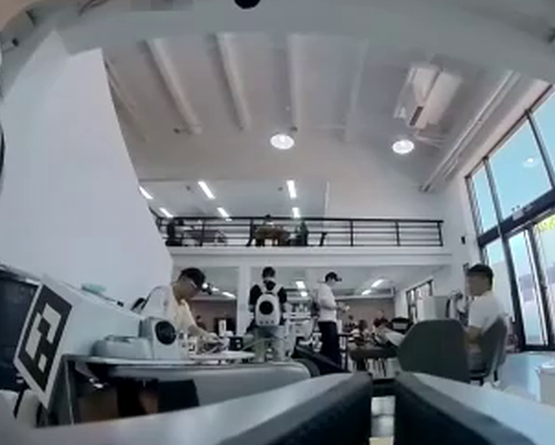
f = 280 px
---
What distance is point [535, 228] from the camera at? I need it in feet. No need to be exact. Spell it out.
twelve feet
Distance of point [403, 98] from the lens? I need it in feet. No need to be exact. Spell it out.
seventeen feet
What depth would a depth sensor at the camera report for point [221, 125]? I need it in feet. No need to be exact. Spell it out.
twenty-six feet
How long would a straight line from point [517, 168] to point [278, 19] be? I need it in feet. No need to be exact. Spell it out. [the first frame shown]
eighteen feet
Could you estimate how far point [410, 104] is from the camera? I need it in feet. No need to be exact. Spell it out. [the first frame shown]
sixteen feet
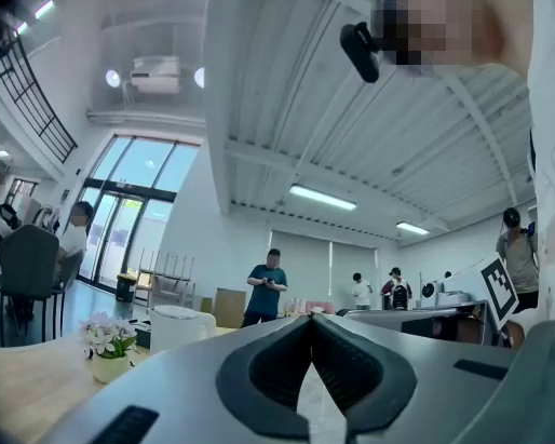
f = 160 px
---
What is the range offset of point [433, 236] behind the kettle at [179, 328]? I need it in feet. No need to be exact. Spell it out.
ten feet
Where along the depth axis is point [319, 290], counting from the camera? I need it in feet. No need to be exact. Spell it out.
thirteen feet
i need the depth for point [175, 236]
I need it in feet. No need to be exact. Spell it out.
eleven feet
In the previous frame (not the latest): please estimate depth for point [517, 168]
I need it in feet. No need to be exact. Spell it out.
thirteen feet
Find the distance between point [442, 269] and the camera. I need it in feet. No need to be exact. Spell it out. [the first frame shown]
twenty-two feet
